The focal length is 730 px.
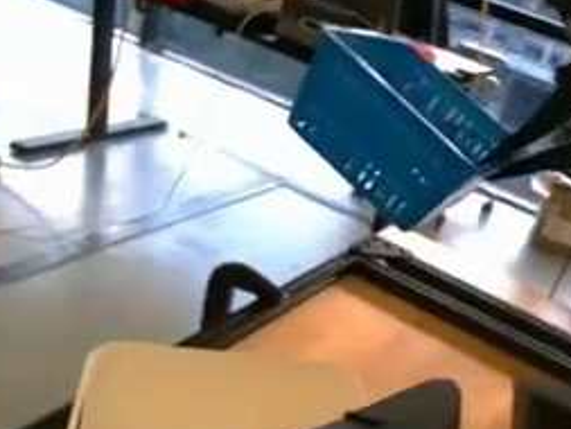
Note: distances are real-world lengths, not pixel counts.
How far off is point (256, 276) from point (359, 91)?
39.9 centimetres

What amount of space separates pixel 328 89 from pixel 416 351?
1.349ft

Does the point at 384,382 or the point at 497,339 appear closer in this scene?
the point at 384,382

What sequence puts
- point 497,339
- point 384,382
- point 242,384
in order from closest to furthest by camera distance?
point 242,384 → point 384,382 → point 497,339

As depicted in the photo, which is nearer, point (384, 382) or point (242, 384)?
point (242, 384)

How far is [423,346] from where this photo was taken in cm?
79.4

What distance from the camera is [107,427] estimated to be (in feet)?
1.844

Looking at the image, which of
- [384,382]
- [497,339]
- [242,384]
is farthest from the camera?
[497,339]

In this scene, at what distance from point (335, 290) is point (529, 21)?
9.009 feet

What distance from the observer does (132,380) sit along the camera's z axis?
22.85 inches

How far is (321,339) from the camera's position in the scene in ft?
2.546

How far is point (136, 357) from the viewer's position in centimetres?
58.1

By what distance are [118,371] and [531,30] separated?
3.080 meters

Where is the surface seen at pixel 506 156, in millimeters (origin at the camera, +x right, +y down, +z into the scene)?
(133, -35, 432)

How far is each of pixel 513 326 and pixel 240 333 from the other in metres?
0.340

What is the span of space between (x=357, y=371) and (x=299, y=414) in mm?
159

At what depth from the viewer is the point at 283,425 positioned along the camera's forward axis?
58.8cm

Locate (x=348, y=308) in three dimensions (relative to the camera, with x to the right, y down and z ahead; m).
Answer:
(0.075, 0.109, 0.848)

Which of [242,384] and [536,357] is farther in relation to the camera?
[536,357]

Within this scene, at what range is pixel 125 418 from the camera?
1.884ft

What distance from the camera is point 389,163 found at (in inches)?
17.44

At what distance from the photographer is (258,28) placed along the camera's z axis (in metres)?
2.784

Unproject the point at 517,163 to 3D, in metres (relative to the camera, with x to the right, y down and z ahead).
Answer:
(0.140, -0.031, 0.429)
